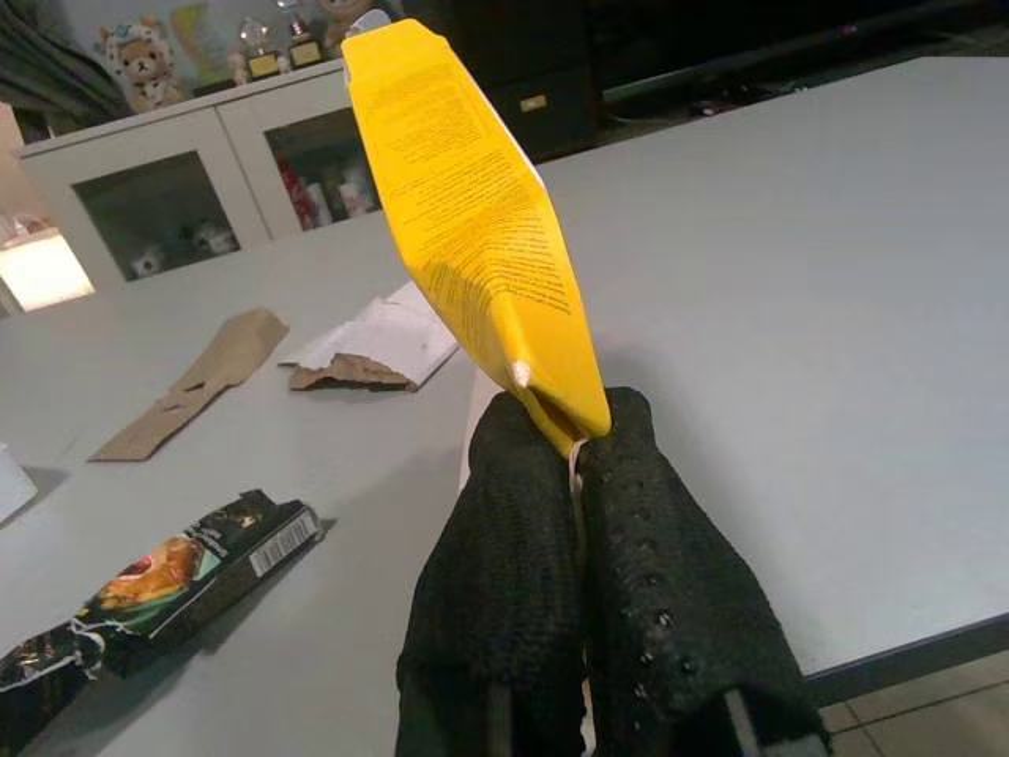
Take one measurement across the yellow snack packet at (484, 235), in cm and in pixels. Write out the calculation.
Actual size: about 2.9 cm
Endpoints: (405, 269), (552, 208)
Size in pixels = sqrt((552 - 405)^2 + (269 - 208)^2) = 159 px
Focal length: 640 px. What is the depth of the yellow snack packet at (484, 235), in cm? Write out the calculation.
Depth = focal length * actual size / size in pixels = 640 * 2.9 / 159 = 11.7 cm
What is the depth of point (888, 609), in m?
0.178
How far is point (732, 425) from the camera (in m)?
0.263
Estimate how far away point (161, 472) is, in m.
0.348
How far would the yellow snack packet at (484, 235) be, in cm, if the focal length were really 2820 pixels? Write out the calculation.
Depth = focal length * actual size / size in pixels = 2820 * 2.9 / 159 = 51.4 cm
